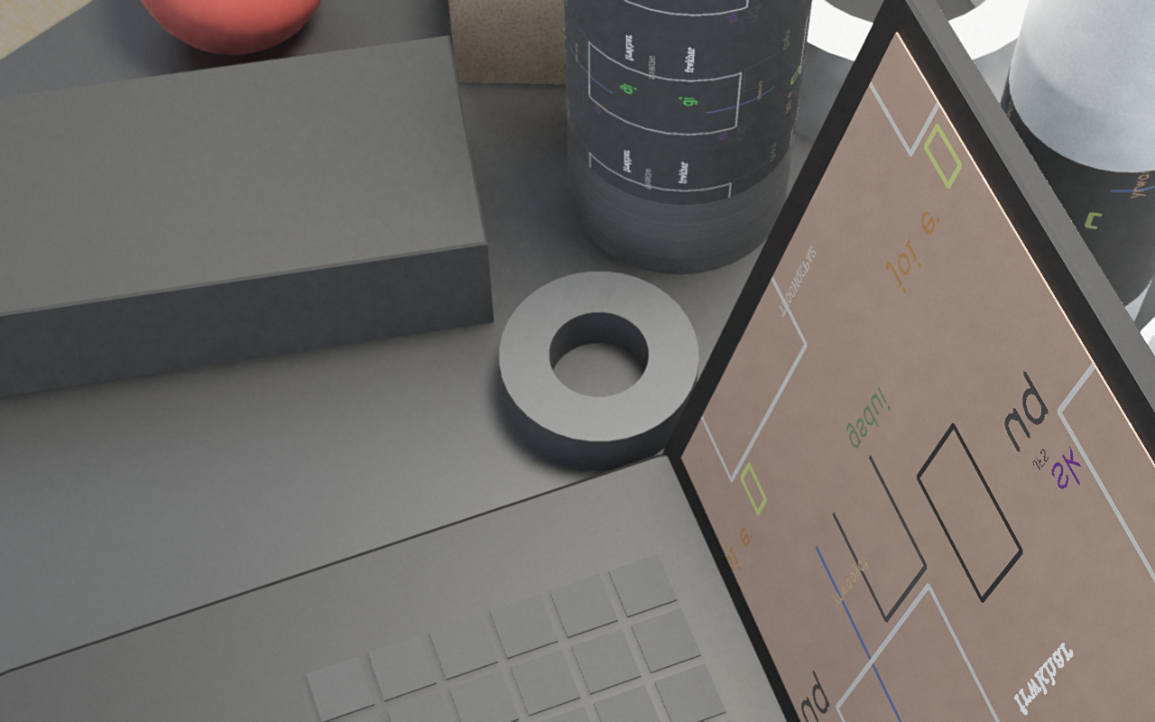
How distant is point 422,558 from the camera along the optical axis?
60.4 cm

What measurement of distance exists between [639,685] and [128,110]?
252 millimetres

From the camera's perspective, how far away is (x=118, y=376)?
0.650m

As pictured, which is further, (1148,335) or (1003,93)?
(1003,93)

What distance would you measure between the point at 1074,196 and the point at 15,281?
12.62 inches

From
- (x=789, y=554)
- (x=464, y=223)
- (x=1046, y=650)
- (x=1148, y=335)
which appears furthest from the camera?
(x=464, y=223)

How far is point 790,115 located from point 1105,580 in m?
0.242

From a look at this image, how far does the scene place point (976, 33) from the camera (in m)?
0.663

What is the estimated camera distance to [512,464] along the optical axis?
0.634 m

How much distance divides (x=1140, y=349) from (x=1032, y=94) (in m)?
0.153

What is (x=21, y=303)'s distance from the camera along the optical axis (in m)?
0.612

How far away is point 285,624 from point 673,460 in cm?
12.9

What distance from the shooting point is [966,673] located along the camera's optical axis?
0.483 m

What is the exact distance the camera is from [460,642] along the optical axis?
588 mm

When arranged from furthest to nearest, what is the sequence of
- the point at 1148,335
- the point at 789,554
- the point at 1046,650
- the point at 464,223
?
the point at 464,223 > the point at 789,554 > the point at 1148,335 > the point at 1046,650

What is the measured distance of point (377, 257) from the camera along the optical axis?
2.034 feet

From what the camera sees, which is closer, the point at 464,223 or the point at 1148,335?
the point at 1148,335

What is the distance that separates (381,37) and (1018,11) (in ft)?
0.749

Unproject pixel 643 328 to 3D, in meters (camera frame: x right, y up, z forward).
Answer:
(0.021, 0.011, 0.638)

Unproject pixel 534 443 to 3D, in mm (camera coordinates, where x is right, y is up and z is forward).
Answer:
(-14, -26, 634)

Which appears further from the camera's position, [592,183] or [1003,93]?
[592,183]

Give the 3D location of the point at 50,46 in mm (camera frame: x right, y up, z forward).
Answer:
(-193, 115, 727)

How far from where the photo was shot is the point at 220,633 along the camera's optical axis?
23.29 inches
